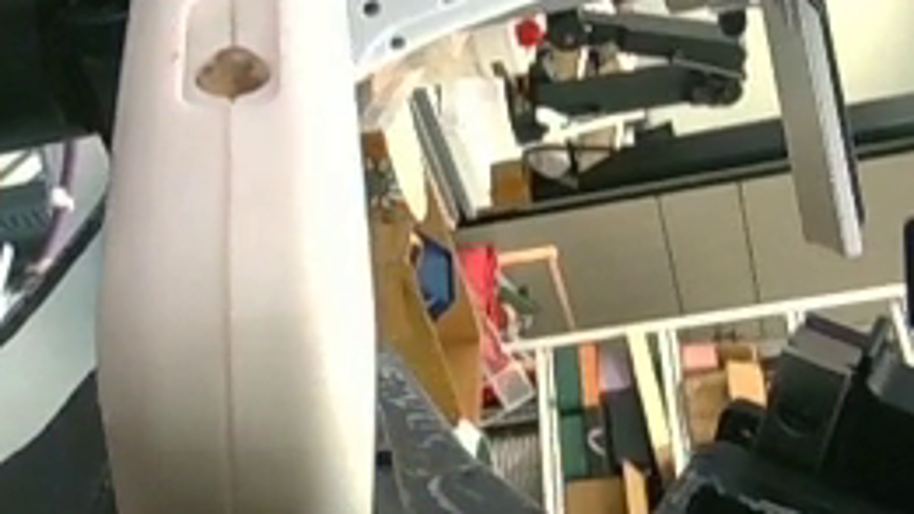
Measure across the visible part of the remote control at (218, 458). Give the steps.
Physical size ≈ 1.6 cm
Edge pixels: (110, 458), (372, 458)
Size in pixels = 372 - 110 = 262 px
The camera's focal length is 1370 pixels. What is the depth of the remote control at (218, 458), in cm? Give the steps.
Distance from the camera = focal length · physical size / size in pixels = 1370 · 1.6 / 262 = 8.4 cm
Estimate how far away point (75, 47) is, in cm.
50.7
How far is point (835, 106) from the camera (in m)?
1.019
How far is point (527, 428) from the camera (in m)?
3.925
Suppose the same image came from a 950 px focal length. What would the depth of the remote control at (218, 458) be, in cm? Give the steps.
Distance from the camera = focal length · physical size / size in pixels = 950 · 1.6 / 262 = 5.8 cm
